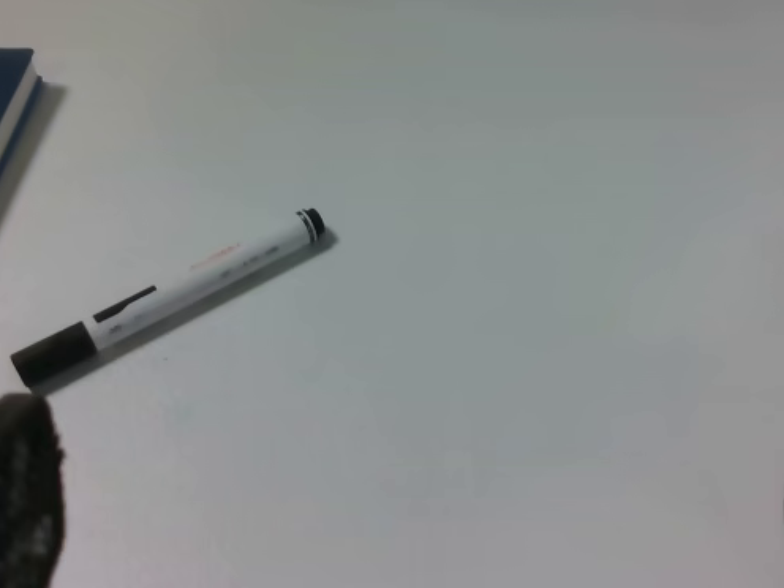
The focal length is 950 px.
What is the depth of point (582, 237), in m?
0.45
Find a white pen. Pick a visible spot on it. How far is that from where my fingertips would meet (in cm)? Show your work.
Where the fingertips would meet: pixel (428, 458), depth ≈ 12.0 cm
White pen: pixel (81, 342), depth ≈ 40.0 cm
Forward = object depth - fingertip depth = 40.0 - 12.0 = 28.0 cm
Right of the fingertips ≈ -13.4 cm
Down from the fingertips ≈ 2.3 cm
Total distance = √(forward² + right² + down²) = √(28.0² + (-13.4)² + 2.3²) = 31.1 cm
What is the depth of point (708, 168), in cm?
47.5
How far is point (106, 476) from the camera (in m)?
0.37
